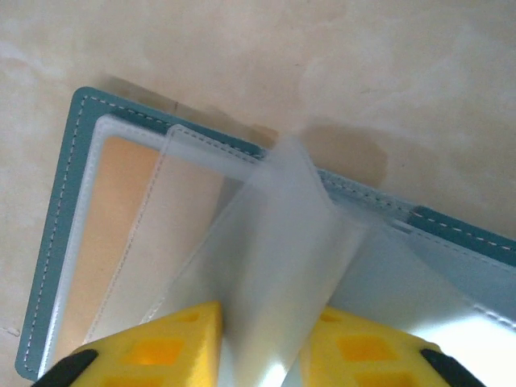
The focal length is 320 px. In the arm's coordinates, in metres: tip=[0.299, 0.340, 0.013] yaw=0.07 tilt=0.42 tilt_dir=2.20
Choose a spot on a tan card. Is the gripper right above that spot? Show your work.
Tan card: at (113, 218)
Going straight down, the gripper lands at: (260, 316)
Offset right in the picture ≈ -0.050 m
Offset up in the picture ≈ 0.028 m
Picture right, in the arm's axes = (cos(yaw), sin(yaw)) = (cos(0.07), sin(0.07)) = (0.998, 0.070)
Picture up, in the arm's axes = (-sin(yaw), cos(yaw)) = (-0.070, 0.998)
Move = offset right * picture right + offset up * picture up = -0.050 * (0.998, 0.070) + 0.028 * (-0.070, 0.998) = (-0.052, 0.024) m
New position = tip + move = (0.299, 0.340) + (-0.052, 0.024) = (0.247, 0.364) m
Length of the move = sqrt((-0.052)^2 + 0.024^2) = 0.057 m
Lined up (within 0.02 m)? 0.057 >= 0.02, so no
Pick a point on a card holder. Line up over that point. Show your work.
Card holder: at (60, 242)
Going straight down, the gripper lands at: (260, 316)
Offset right in the picture ≈ -0.068 m
Offset up in the picture ≈ 0.020 m
Picture right, in the arm's axes = (cos(yaw), sin(yaw)) = (cos(0.07), sin(0.07)) = (0.998, 0.070)
Picture up, in the arm's axes = (-sin(yaw), cos(yaw)) = (-0.070, 0.998)
Move = offset right * picture right + offset up * picture up = -0.068 * (0.998, 0.070) + 0.020 * (-0.070, 0.998) = (-0.069, 0.015) m
New position = tip + move = (0.299, 0.340) + (-0.069, 0.015) = (0.230, 0.355) m
Length of the move = sqrt((-0.069)^2 + 0.015^2) = 0.071 m
Lined up to begin with (within 0.02 m)? 0.071 >= 0.02, so no
